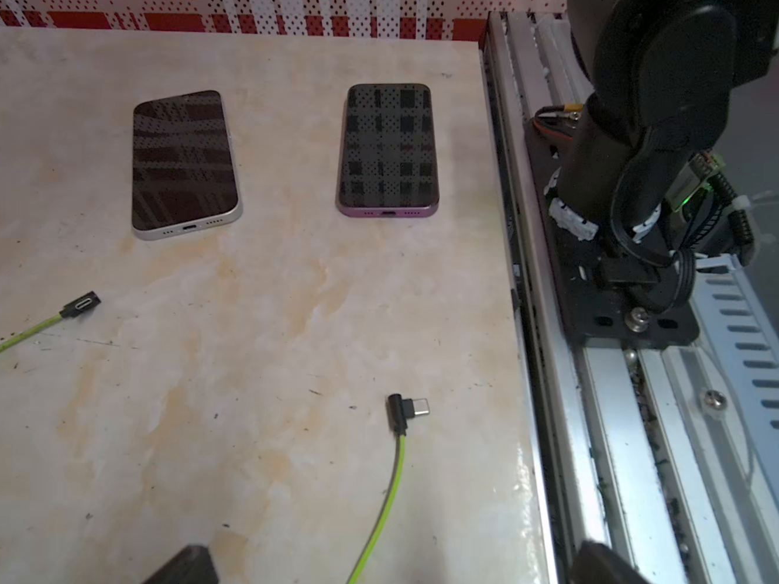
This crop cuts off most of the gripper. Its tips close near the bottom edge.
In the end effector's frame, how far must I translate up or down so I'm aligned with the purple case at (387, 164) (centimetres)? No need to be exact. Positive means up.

7

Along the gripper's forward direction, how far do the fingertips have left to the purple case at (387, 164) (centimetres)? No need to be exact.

26

